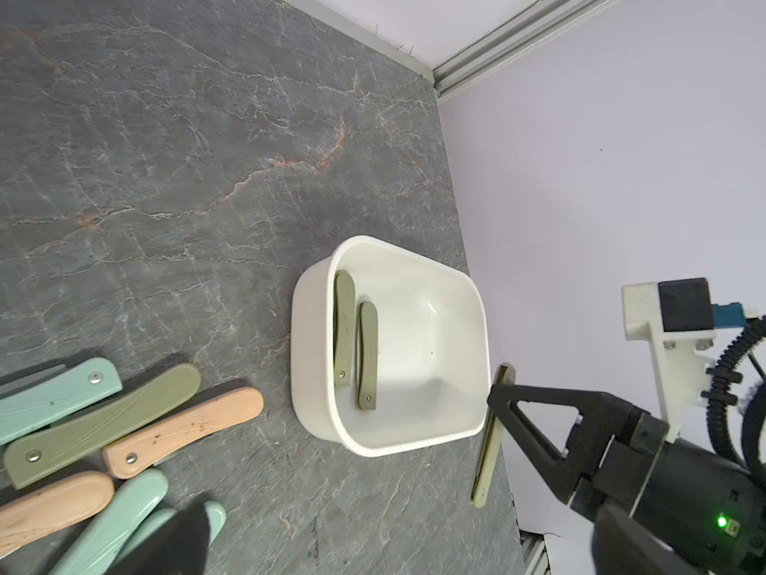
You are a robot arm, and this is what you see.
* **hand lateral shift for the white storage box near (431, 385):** Right 5.4 centimetres
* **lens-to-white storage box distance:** 47.4 centimetres
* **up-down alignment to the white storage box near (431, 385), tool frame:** Down 20.3 centimetres
